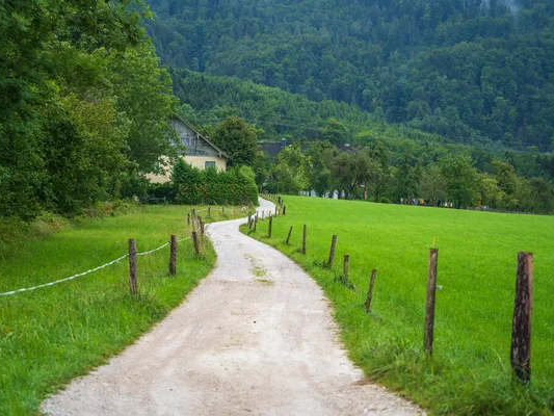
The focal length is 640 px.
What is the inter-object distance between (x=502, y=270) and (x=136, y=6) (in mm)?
18513

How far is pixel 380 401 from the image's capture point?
777cm

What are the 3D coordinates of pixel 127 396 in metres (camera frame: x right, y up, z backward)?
(-1.80, -2.27, -7.62)

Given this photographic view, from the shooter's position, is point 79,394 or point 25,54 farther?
point 25,54

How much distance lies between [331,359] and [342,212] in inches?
2664

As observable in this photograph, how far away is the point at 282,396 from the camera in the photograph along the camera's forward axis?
25.9 ft

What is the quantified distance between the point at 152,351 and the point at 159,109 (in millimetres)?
44452

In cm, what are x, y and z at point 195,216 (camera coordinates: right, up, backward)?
(-583, -63, -4558)

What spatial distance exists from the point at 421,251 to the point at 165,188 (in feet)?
138

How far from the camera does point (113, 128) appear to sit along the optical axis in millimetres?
35065

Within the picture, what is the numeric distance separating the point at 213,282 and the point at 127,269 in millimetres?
2467

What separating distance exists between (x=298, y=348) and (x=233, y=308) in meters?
3.85

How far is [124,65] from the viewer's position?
4753 centimetres

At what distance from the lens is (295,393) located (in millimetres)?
8059

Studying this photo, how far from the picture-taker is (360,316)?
1277 centimetres

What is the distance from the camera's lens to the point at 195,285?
56.7 ft

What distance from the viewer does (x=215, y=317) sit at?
12914mm

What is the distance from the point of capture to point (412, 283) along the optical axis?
21770 mm

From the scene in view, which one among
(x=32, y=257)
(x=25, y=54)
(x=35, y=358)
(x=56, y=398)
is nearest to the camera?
(x=56, y=398)

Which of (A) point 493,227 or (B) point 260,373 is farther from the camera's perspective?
(A) point 493,227

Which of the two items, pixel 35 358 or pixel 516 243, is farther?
pixel 516 243

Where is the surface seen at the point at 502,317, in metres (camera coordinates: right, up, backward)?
(5.88, -2.86, -16.65)

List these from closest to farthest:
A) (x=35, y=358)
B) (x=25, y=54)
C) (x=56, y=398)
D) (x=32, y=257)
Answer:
(x=56, y=398), (x=35, y=358), (x=25, y=54), (x=32, y=257)
